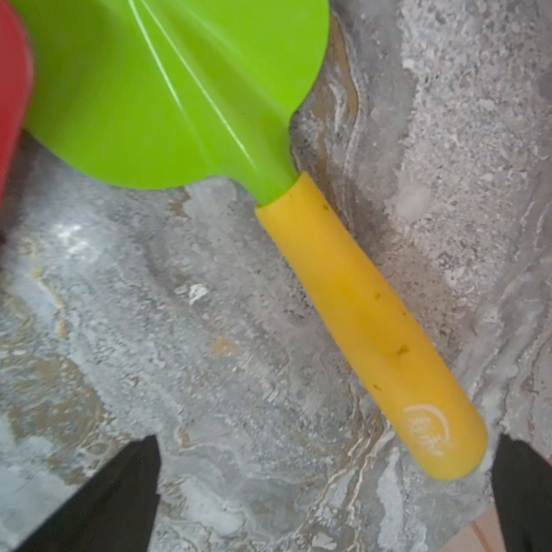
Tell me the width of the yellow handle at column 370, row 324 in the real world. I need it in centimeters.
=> The yellow handle at column 370, row 324: about 2.2 cm.
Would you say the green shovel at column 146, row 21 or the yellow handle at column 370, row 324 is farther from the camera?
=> The more distant is the yellow handle.
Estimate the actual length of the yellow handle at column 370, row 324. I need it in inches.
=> Approximately 3.9 in.
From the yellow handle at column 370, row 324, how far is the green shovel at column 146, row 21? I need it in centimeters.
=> Roughly 8.8 cm in a straight line.
